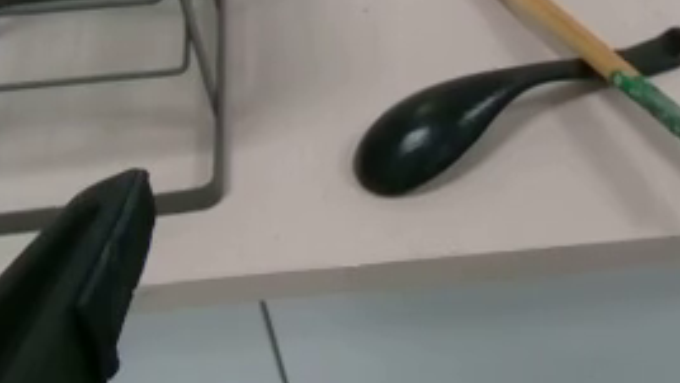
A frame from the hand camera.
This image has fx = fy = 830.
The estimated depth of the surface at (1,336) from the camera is 9.5 cm.
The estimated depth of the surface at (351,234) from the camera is 30.0 cm.
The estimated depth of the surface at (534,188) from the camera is 30.6 cm.
